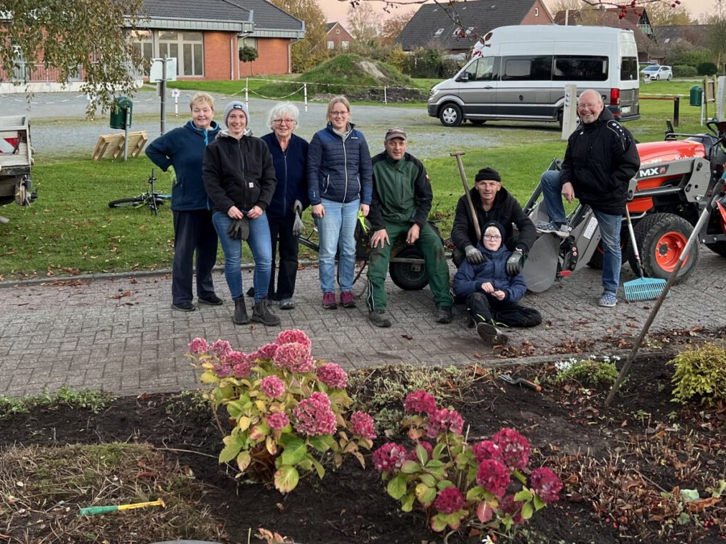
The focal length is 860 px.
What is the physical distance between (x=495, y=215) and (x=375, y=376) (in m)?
2.45

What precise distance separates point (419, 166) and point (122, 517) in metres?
4.52

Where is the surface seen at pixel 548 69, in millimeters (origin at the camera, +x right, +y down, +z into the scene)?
(5472, -5991, 25457)

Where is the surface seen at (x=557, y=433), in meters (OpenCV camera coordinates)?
(1.04, 0.86, 4.62)

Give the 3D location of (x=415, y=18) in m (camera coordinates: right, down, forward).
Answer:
(4.65, -22.52, 76.49)

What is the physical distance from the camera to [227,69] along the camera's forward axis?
56.7 m

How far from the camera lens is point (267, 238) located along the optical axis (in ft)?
23.4

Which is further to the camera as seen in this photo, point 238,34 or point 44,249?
point 238,34

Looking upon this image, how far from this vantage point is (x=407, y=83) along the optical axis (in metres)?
40.1

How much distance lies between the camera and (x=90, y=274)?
879 cm

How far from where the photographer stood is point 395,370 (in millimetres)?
5523

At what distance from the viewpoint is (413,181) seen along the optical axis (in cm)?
744

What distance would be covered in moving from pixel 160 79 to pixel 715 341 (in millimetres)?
10069

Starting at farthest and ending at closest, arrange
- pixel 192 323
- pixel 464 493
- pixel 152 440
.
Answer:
pixel 192 323
pixel 152 440
pixel 464 493

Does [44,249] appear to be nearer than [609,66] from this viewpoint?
Yes

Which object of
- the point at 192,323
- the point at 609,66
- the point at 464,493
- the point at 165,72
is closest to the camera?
the point at 464,493

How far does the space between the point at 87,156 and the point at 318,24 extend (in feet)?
194

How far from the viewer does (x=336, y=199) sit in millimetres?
7293

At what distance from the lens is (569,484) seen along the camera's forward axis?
399cm

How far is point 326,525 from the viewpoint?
3.68 metres

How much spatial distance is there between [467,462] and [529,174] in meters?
12.2

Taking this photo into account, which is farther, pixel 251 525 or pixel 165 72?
pixel 165 72

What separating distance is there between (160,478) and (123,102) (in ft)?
41.7
